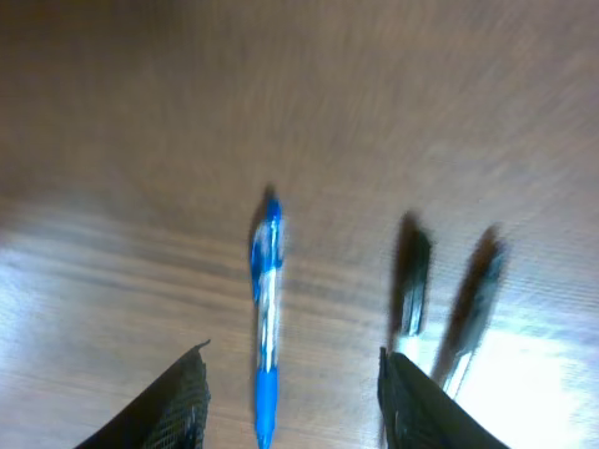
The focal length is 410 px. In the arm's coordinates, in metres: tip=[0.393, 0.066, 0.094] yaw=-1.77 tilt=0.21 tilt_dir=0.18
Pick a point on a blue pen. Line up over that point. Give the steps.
Blue pen: at (267, 238)
Spot straight below the gripper: (314, 242)
Gap right in the picture ≈ -0.023 m
Gap up in the picture ≈ 0.002 m
Picture right, in the arm's axes = (cos(yaw), sin(yaw)) = (cos(-1.77), sin(-1.77)) = (-0.198, -0.980)
Picture up, in the arm's axes = (-sin(yaw), cos(yaw)) = (0.980, -0.198)
Move = gap right · picture right + gap up · picture up = -0.023 · (-0.198, -0.980) + 0.002 · (0.980, -0.198) = (0.007, 0.022) m
Target = tip + move = (0.393, 0.066) + (0.007, 0.022) = (0.400, 0.088) m
Length of the move = √(0.007² + 0.022²) = 0.023 m
Lined up before moving (within 0.02 m)? 0.023 ≥ 0.02, so no
